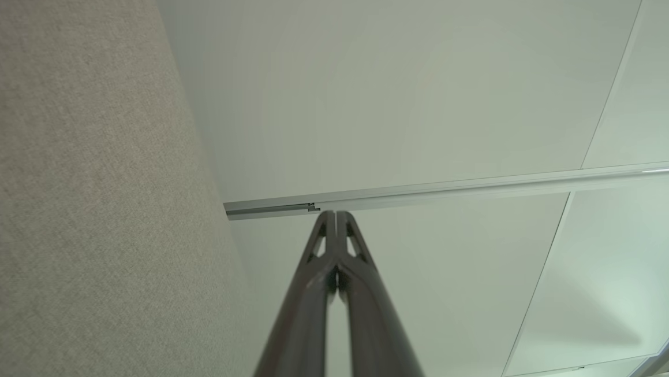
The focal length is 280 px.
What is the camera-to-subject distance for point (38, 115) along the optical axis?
15.3cm

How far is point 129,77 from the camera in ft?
0.777

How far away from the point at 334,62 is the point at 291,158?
0.222 meters

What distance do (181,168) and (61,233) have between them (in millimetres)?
156

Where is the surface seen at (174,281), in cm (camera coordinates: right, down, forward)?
(-15.2, 8.8, 27.1)

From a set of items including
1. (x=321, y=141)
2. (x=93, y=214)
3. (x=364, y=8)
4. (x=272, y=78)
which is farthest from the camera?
(x=321, y=141)

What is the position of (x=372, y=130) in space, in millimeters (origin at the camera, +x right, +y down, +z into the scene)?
(80, -123, 601)

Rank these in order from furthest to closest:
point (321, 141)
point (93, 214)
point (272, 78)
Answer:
point (321, 141)
point (272, 78)
point (93, 214)

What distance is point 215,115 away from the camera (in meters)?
0.585

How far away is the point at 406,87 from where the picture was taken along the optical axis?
55.5cm

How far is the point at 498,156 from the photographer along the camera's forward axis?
2.042ft

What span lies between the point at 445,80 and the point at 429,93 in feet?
0.121

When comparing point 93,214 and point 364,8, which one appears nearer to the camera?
point 93,214

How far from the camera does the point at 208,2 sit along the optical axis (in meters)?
0.483

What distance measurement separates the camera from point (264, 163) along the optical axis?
639 mm

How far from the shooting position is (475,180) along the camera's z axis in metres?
0.653

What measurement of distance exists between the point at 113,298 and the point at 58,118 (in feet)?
0.405

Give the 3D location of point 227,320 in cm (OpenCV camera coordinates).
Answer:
(-14.5, 17.9, 39.1)

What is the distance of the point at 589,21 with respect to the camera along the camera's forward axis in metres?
0.482

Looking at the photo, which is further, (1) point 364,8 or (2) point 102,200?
(1) point 364,8

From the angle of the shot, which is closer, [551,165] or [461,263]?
[551,165]

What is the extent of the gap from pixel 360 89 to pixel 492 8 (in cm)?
27.1

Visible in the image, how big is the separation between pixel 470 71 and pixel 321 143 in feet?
1.074
